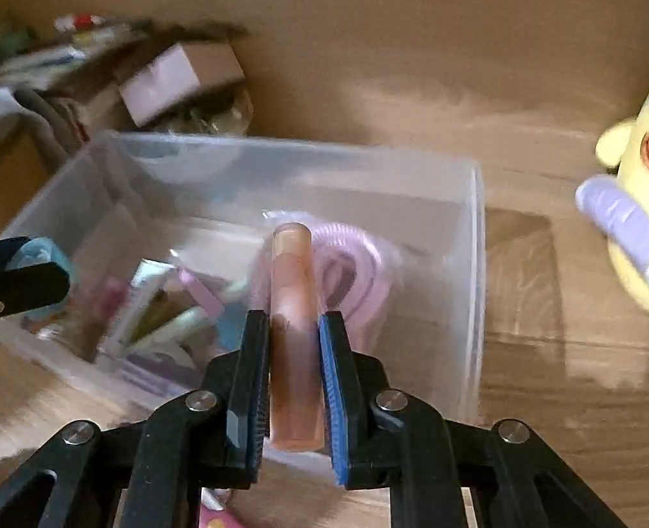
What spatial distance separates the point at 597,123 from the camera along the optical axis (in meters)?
0.247

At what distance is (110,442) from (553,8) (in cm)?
31.9

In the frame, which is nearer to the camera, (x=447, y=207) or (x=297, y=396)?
(x=297, y=396)

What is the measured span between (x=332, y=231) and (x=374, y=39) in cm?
15.3

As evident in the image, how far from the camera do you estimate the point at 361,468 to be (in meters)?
0.068

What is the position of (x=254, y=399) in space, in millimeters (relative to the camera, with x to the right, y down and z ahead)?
(-15, 30, 82)

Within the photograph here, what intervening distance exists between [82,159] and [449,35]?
27.5 centimetres

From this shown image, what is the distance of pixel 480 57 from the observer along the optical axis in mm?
245

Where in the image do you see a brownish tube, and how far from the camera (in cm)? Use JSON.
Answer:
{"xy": [294, 288], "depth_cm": 13.6}

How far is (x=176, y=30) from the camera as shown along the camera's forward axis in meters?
0.253

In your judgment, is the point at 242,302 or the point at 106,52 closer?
the point at 242,302

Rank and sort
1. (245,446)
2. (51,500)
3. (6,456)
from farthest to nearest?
(6,456), (245,446), (51,500)

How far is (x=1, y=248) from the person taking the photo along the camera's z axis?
0.153 metres

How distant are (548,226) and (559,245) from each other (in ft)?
0.063

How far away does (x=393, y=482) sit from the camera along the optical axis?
0.225 ft

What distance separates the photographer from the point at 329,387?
0.091 metres

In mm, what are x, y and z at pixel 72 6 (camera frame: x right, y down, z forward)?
(-251, -255, 278)

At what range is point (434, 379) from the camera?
20.0cm
